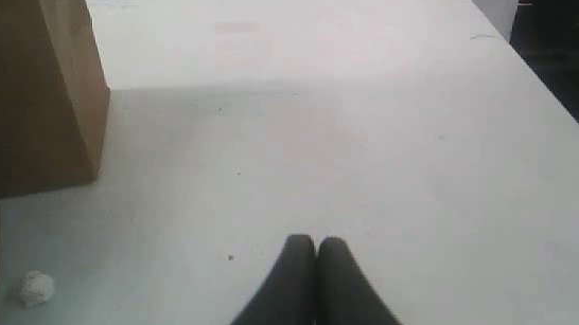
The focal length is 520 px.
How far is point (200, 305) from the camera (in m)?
0.310
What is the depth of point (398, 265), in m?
0.333
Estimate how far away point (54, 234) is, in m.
0.356
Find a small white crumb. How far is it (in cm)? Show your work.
Location: (36, 289)
Edges: (36, 271), (36, 304)
Apparent span = 304 - 271 = 33 px
True span ≈ 1.9 cm
Depth = focal length × true span / apparent span = 520 × 1.9 / 33 = 29.9 cm
